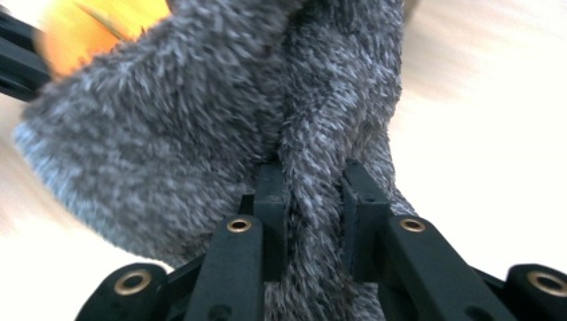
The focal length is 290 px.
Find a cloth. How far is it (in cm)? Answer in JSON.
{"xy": [310, 181], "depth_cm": 8.4}
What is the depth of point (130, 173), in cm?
8.5
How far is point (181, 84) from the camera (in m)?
0.08
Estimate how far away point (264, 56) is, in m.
0.08
